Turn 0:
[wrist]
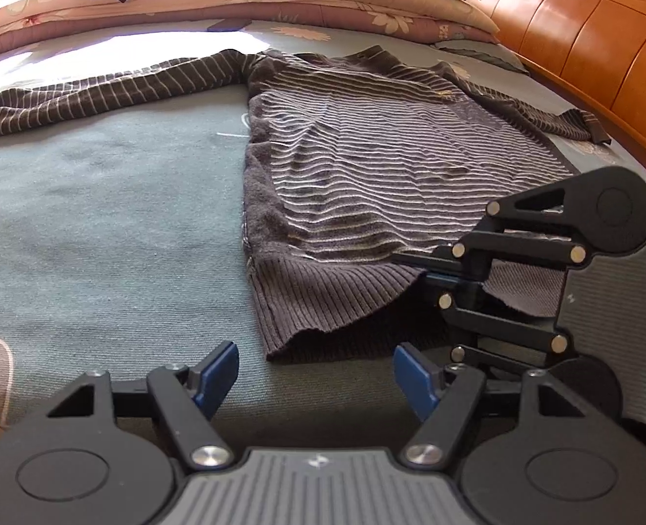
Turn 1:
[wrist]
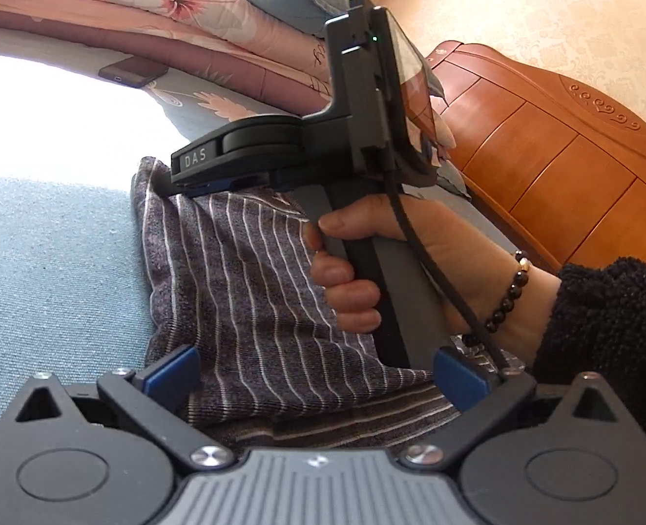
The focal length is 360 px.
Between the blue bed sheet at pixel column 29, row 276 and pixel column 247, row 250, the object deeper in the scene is pixel column 247, row 250.
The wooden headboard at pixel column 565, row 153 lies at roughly 96.9cm from the camera.
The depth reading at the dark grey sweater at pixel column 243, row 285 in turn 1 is 22.5cm.
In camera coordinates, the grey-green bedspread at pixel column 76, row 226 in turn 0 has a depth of 22.8cm.
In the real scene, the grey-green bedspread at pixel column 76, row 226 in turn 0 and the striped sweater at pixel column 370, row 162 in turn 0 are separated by 26.5cm, point to point.
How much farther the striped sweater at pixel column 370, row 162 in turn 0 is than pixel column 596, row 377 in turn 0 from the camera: 22.6cm.
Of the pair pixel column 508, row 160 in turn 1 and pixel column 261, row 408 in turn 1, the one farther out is pixel column 508, row 160 in turn 1.
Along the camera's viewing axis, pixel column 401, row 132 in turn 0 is 41.8cm out.
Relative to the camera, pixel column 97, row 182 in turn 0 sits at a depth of 26.5cm.
